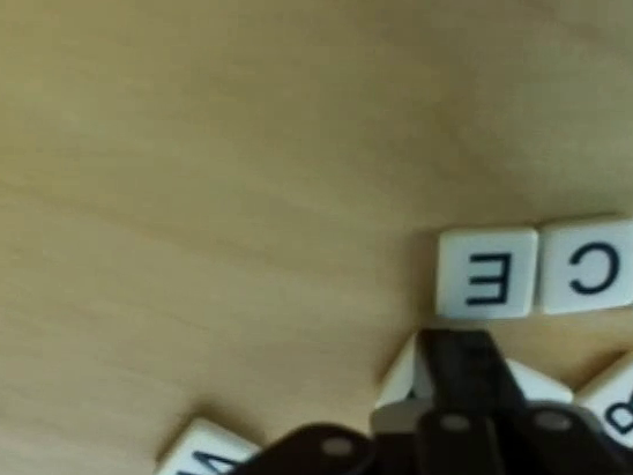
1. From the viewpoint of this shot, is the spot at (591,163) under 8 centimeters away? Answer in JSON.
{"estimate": false}
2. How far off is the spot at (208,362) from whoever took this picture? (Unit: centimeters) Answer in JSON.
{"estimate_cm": 17.2}
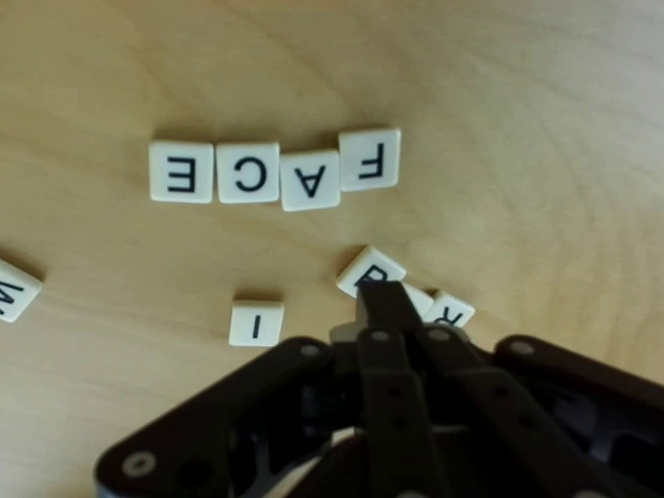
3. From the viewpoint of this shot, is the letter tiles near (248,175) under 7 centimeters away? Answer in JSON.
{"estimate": false}
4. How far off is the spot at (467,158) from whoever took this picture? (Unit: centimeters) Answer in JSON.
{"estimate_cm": 17.1}
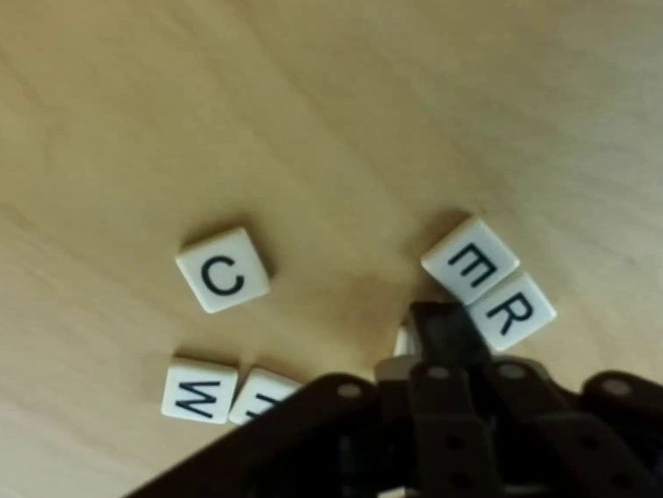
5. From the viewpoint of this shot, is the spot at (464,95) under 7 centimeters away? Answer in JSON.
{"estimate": false}
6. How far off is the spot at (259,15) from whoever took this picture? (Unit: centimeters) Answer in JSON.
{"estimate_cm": 13.6}
